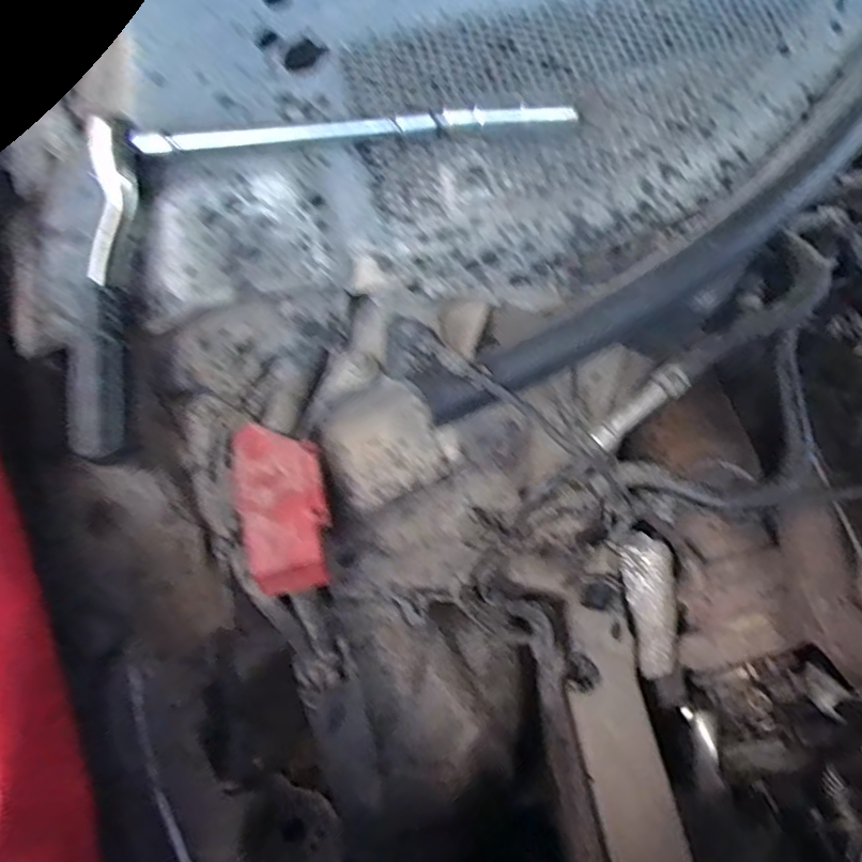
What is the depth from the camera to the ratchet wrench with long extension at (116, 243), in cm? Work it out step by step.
Edges: (80, 456), (567, 105)
Physical size parallel to the image plane ≈ 31.5 cm
Size in pixels = √((567 - 80)² + (456 - 105)²) = 600 px
Focal length ≈ 620 px
Distance from the camera = focal length · physical size / size in pixels = 620 · 31.5 / 600 = 32.5 cm
